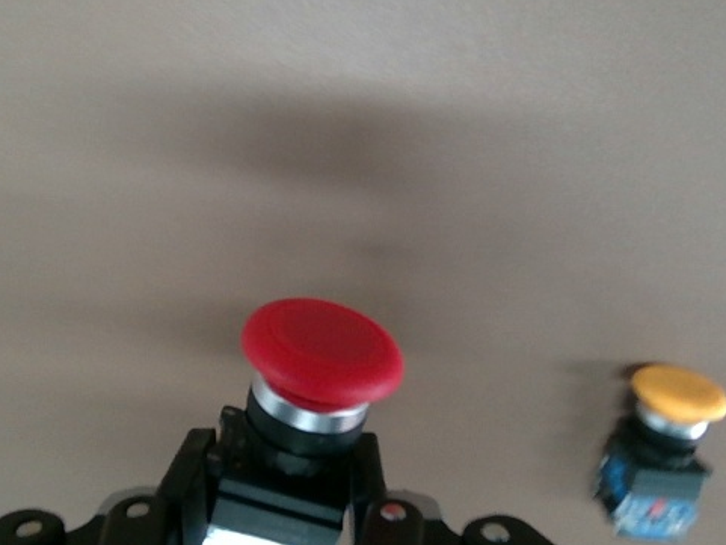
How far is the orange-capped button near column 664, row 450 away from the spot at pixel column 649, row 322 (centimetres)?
5.9
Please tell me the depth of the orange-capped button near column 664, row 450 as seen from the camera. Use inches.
11.0
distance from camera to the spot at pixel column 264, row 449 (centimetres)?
13.6
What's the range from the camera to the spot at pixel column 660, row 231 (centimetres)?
27.0
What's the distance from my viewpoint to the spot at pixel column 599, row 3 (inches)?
9.3
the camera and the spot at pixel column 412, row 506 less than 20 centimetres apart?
yes
